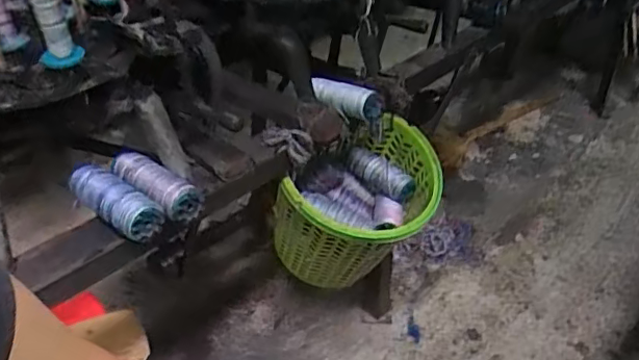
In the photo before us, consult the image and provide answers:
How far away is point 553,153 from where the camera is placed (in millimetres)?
1929

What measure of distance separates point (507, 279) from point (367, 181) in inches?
25.42

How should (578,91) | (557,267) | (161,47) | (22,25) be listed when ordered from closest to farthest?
(22,25), (161,47), (557,267), (578,91)

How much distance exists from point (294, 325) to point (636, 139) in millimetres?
1373

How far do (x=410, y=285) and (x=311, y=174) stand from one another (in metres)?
0.560

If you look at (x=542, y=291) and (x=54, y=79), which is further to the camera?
(x=542, y=291)

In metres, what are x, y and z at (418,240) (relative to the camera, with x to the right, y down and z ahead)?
(0.276, 0.169, 1.595)

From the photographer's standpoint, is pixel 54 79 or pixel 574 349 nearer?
pixel 54 79

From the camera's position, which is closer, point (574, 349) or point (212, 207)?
point (212, 207)

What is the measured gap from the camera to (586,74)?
6.934 feet

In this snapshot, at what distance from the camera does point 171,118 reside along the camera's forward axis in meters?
0.812

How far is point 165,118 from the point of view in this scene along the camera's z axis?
77.3cm

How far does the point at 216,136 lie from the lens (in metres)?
0.915

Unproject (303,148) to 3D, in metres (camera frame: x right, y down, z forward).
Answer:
(-0.025, -0.049, 0.892)

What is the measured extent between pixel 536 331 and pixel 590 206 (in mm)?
521

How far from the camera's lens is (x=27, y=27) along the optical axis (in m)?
0.634

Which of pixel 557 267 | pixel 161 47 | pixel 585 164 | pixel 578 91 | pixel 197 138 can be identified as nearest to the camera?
pixel 161 47

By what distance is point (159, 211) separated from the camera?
2.349 ft

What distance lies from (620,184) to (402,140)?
1092 millimetres

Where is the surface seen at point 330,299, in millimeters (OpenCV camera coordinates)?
(27, 291, 1405)

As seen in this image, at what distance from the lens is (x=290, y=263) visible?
1126mm

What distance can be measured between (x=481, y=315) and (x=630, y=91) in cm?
119.2

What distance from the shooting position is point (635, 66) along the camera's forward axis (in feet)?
6.812
